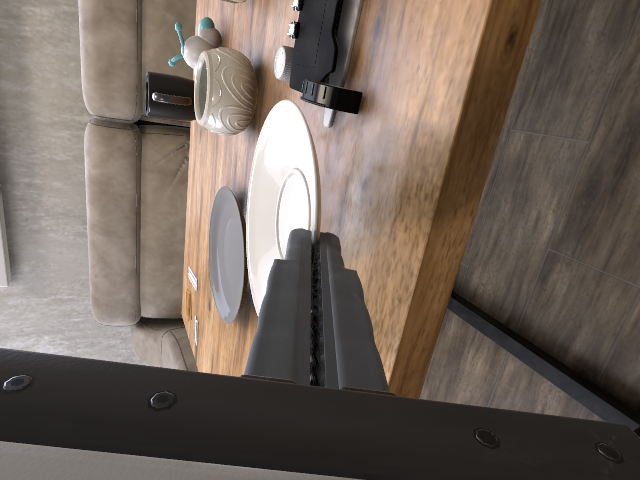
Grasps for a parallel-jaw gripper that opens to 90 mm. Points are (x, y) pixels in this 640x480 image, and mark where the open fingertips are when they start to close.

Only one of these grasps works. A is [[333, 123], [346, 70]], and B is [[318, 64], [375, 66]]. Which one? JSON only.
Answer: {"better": "A", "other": "misses"}

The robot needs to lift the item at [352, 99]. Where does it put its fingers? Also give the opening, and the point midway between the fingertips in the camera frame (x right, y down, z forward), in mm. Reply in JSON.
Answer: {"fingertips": [[332, 122], [343, 70]], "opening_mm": 39, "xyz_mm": [14, -112, 304]}

